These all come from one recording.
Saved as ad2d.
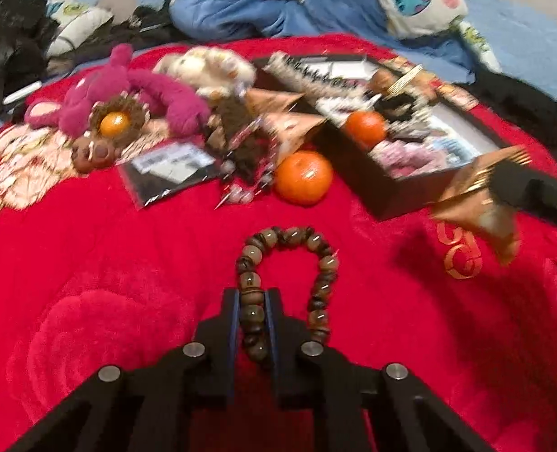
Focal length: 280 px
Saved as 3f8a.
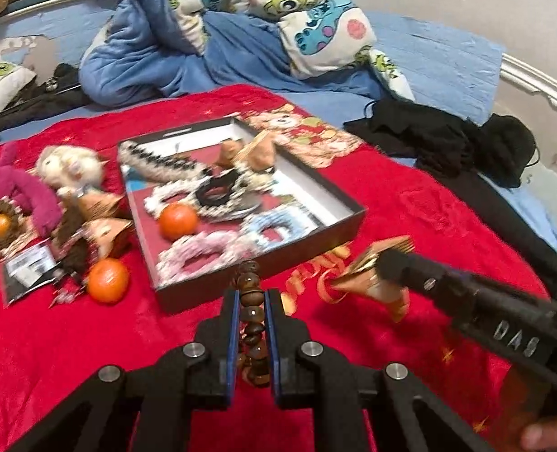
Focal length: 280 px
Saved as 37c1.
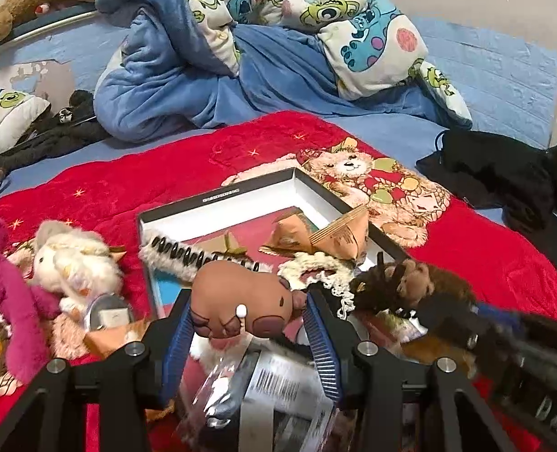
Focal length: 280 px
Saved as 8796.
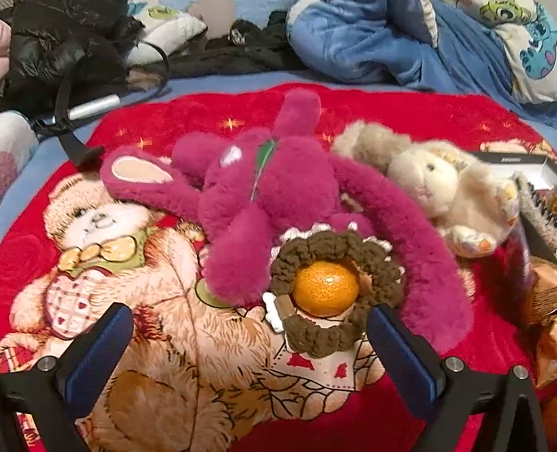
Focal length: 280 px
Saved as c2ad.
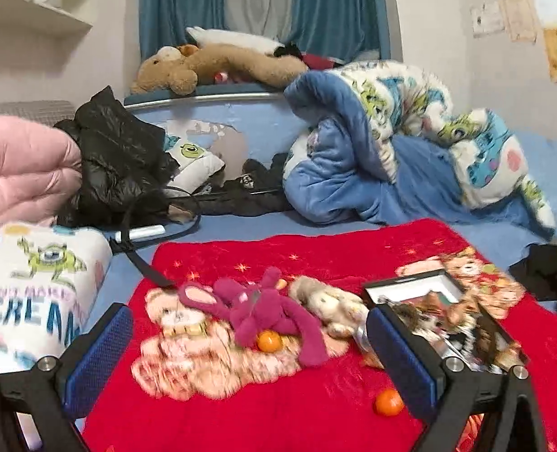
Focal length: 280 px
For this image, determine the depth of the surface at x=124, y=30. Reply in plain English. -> From the viewpoint of this photo, the surface at x=124, y=30 is 101.7 cm away.
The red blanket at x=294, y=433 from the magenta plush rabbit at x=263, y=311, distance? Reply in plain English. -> The direct distance between the red blanket at x=294, y=433 and the magenta plush rabbit at x=263, y=311 works out to 20.8 cm.
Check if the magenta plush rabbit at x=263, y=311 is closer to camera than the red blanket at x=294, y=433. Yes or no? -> no
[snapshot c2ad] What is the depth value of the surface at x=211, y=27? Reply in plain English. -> The distance between the lens and the surface at x=211, y=27 is 153.6 cm.
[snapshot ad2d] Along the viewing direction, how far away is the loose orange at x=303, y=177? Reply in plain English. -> As far as I can tell, the loose orange at x=303, y=177 is 18.4 cm from the camera.
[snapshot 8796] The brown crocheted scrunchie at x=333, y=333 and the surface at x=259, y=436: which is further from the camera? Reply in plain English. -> Given the brown crocheted scrunchie at x=333, y=333 and the surface at x=259, y=436, the farther one from the lens is the brown crocheted scrunchie at x=333, y=333.
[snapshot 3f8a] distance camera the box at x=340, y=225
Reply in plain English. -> The box at x=340, y=225 lies at roughly 26.2 cm from the camera.
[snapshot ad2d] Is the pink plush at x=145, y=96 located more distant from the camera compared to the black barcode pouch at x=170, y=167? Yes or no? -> yes
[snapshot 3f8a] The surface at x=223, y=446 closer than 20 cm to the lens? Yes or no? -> yes
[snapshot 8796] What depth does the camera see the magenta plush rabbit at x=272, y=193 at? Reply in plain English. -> Measured from the camera, the magenta plush rabbit at x=272, y=193 is 15.2 cm away.
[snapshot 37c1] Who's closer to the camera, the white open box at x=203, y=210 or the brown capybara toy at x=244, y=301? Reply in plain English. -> Comparing the white open box at x=203, y=210 and the brown capybara toy at x=244, y=301, the smaller distance from the camera belongs to the brown capybara toy.
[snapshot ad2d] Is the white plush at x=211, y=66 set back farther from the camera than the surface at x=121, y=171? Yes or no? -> yes
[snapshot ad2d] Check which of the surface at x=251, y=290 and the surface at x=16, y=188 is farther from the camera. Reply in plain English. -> For the surface at x=251, y=290 versus the surface at x=16, y=188, the deeper object is the surface at x=16, y=188.
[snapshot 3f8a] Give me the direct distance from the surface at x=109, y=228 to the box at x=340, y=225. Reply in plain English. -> From the surface at x=109, y=228 to the box at x=340, y=225 it is 22.2 cm.
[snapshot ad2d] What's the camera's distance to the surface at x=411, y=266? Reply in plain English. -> The surface at x=411, y=266 appears at a camera distance of 16.2 cm.
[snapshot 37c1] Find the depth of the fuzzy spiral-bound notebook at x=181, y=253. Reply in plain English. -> From where the picture was taken, the fuzzy spiral-bound notebook at x=181, y=253 is about 23.0 cm away.
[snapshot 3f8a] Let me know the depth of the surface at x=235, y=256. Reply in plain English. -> The distance between the lens and the surface at x=235, y=256 is 22.2 cm.
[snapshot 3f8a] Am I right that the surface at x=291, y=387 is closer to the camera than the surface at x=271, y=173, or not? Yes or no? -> yes
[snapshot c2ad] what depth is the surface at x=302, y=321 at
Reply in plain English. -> The z-distance from the camera to the surface at x=302, y=321 is 42.5 cm.
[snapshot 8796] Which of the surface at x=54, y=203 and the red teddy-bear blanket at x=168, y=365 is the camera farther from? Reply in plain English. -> For the surface at x=54, y=203 versus the red teddy-bear blanket at x=168, y=365, the deeper object is the surface at x=54, y=203.
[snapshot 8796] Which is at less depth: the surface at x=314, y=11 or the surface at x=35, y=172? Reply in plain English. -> Between the surface at x=35, y=172 and the surface at x=314, y=11, the nearer to the camera turns out to be the surface at x=35, y=172.
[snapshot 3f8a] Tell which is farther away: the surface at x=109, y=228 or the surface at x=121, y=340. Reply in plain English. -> Of the surface at x=109, y=228 and the surface at x=121, y=340, the one with the larger depth is the surface at x=109, y=228.
